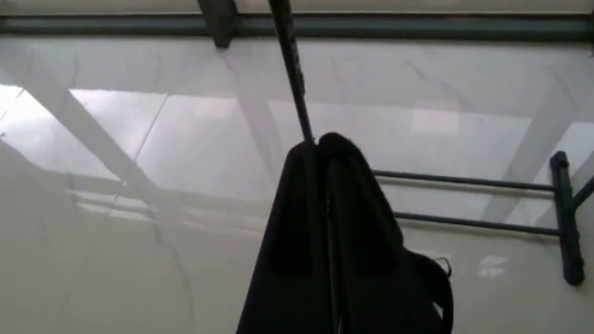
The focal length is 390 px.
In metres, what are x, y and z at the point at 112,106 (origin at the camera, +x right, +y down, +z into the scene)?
(-0.809, -0.263, 1.693)

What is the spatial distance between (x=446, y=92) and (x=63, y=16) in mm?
1916

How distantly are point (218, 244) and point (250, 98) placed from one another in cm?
62.0

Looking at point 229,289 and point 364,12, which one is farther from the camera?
point 364,12

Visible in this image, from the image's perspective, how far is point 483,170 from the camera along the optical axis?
1.315 m

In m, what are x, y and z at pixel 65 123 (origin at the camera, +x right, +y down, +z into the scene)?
(-1.013, -0.189, 1.682)

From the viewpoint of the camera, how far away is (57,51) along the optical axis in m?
1.955

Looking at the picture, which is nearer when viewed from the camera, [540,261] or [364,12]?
[540,261]

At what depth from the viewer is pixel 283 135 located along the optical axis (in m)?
1.494

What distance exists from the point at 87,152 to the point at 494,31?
1686mm

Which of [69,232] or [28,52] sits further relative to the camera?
[28,52]

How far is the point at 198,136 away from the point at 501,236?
1105 mm

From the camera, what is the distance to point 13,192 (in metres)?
1.524

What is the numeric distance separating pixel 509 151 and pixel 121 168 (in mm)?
1406

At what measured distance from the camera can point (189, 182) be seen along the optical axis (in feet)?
4.727

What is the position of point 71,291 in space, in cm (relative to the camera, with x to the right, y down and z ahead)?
(-73.4, 40.4, 125.6)

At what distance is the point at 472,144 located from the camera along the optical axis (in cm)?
137.0

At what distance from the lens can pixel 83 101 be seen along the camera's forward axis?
1.736 m

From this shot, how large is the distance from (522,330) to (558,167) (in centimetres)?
51.3

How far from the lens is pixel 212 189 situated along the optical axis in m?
1.413

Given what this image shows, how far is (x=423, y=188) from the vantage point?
1.309 m
